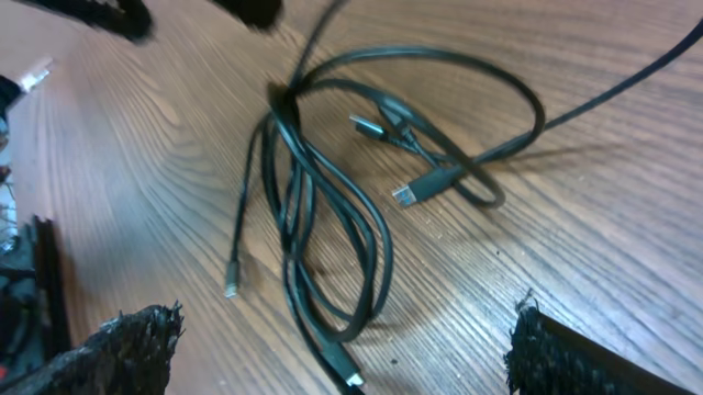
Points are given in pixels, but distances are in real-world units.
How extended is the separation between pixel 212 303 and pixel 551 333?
0.259 m

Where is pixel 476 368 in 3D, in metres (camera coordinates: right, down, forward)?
(0.068, 0.092, 0.189)

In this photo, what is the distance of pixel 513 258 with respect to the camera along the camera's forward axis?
203mm

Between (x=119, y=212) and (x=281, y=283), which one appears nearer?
(x=281, y=283)

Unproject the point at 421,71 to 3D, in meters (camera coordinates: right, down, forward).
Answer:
(0.059, -0.100, 0.287)

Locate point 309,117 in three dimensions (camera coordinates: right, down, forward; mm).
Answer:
(-35, -70, 319)

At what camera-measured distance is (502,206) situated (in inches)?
8.58

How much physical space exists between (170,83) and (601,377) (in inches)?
19.90

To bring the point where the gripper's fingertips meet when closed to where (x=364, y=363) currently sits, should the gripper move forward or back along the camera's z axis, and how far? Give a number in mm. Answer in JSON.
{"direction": "forward", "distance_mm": 119}

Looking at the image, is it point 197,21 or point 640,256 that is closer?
point 640,256

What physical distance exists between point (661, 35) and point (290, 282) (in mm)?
287

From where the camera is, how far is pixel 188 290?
0.297 meters

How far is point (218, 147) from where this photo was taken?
35.7cm

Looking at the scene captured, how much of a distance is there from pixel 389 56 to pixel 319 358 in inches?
9.63

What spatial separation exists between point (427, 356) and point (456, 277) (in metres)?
0.048

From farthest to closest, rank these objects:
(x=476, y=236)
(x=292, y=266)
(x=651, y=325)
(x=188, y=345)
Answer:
(x=188, y=345) → (x=292, y=266) → (x=476, y=236) → (x=651, y=325)

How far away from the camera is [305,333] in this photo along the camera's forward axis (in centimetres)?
23.6

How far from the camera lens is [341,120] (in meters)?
0.302

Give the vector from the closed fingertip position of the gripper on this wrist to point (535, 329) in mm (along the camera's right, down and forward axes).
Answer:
(45, -3, -10)

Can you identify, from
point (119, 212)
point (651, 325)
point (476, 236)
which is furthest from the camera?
point (119, 212)

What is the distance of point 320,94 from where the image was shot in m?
0.326

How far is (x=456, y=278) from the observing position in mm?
212

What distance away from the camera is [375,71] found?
12.17 inches

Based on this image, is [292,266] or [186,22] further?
[186,22]

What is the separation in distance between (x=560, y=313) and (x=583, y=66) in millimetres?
160

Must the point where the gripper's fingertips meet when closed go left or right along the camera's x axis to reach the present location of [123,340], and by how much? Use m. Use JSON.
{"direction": "left", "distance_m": 0.046}

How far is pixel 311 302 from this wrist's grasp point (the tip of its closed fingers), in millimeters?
155
